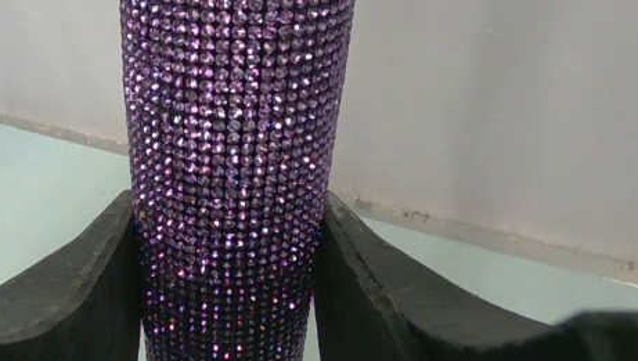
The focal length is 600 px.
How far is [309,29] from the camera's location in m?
0.09

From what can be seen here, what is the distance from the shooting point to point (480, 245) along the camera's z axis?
51.8 cm

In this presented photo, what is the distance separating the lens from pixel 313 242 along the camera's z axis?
116 millimetres

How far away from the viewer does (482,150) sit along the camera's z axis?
47.9 centimetres

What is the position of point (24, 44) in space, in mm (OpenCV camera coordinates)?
(-318, -146, 595)

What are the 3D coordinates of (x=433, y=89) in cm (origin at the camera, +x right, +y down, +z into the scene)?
(8.4, -6.9, 45.8)

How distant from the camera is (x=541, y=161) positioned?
0.47 m

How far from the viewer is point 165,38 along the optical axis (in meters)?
0.09

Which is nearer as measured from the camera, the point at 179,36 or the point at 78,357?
the point at 78,357

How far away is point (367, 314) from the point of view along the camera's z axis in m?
0.08

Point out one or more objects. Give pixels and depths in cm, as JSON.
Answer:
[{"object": "purple microphone", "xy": [237, 78], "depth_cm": 9.0}]

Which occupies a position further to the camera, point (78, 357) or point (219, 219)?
point (219, 219)

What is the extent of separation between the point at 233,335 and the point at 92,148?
559 millimetres

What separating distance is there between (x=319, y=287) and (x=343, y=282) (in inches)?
0.81

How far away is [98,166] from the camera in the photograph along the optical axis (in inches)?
23.74

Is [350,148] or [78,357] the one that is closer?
[78,357]

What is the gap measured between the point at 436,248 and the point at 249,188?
42.0 centimetres

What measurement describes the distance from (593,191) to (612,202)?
0.050 feet
